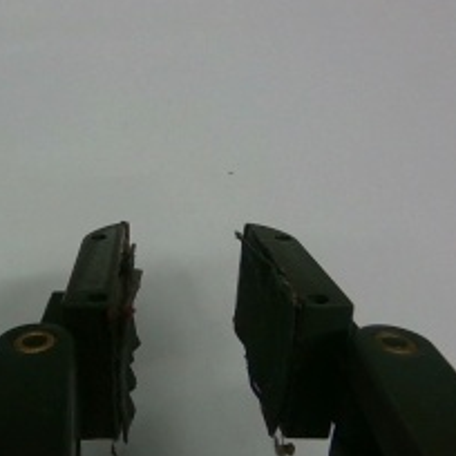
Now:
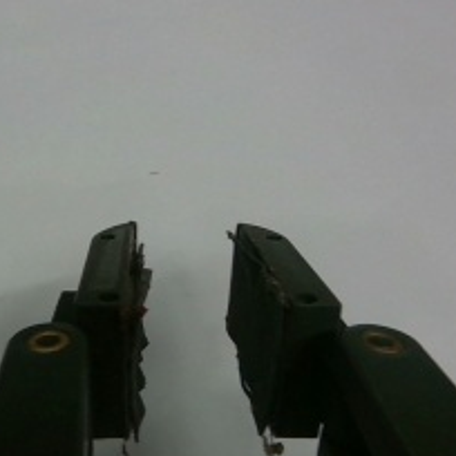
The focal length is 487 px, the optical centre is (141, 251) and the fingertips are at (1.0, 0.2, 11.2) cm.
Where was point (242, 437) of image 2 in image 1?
[256, 436]
